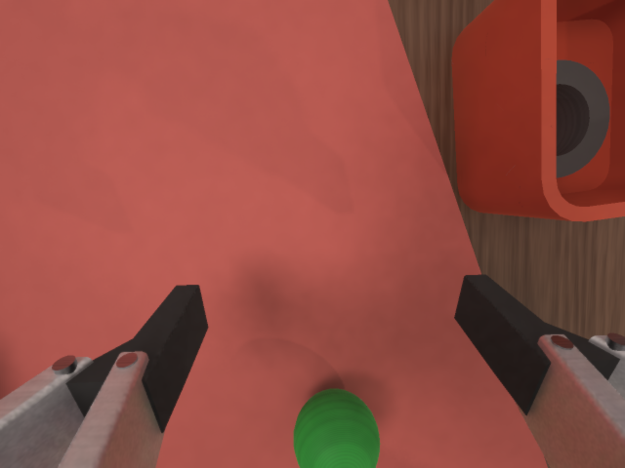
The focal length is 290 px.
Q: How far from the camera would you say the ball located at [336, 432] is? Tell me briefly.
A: Seen from the camera, the ball located at [336, 432] lies at a depth of 5.0 in.
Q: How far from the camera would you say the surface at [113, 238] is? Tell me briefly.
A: Seen from the camera, the surface at [113, 238] lies at a depth of 5.6 in.
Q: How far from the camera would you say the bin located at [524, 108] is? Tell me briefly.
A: Seen from the camera, the bin located at [524, 108] lies at a depth of 4.2 in.
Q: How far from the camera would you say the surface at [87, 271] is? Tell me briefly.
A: Seen from the camera, the surface at [87, 271] lies at a depth of 5.6 in.
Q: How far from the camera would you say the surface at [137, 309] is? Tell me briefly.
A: Seen from the camera, the surface at [137, 309] lies at a depth of 5.8 in.
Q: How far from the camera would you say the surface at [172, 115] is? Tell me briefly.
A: Seen from the camera, the surface at [172, 115] lies at a depth of 5.4 in.
